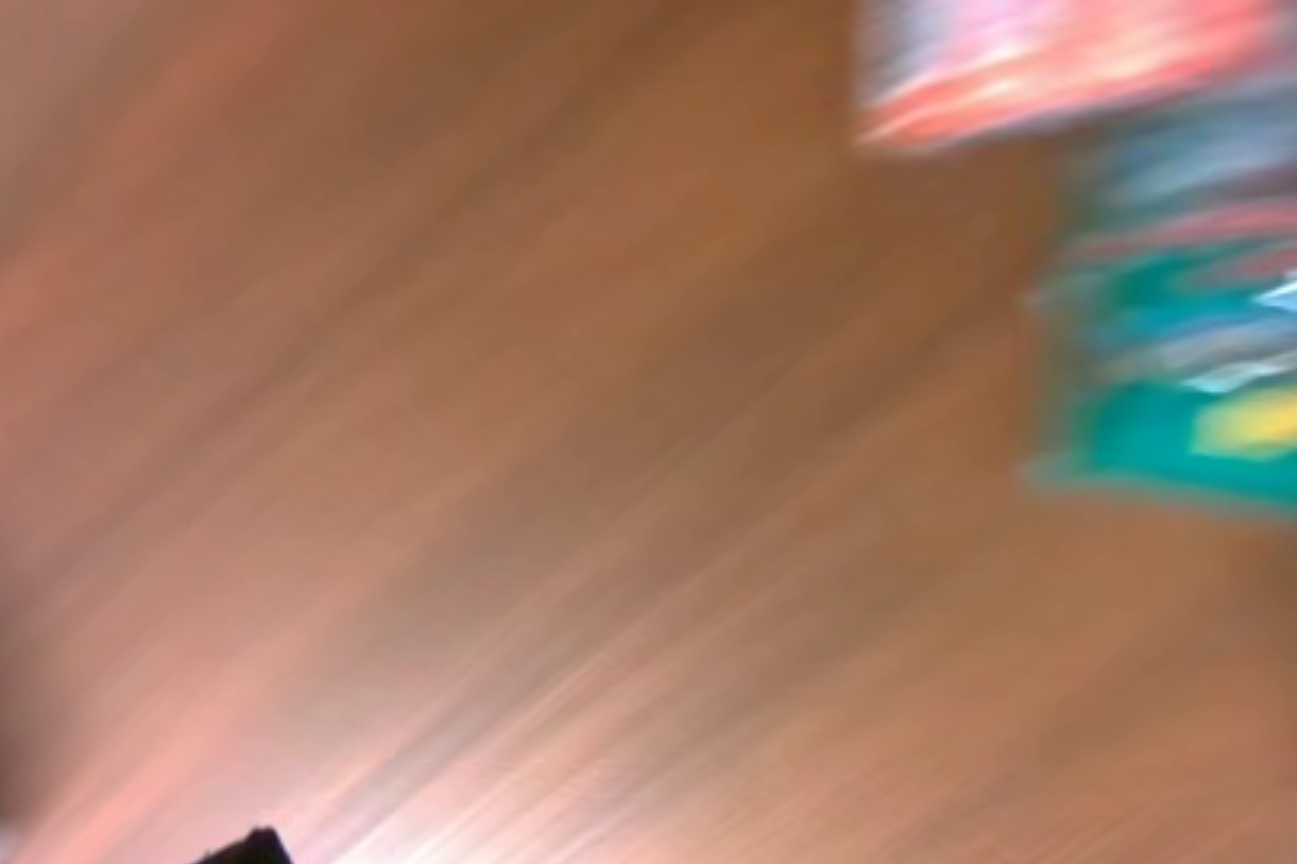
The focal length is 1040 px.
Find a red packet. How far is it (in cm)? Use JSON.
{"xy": [1027, 33], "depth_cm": 24.7}
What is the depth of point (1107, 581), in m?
0.27
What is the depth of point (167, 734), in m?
0.34
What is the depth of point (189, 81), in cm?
33.1
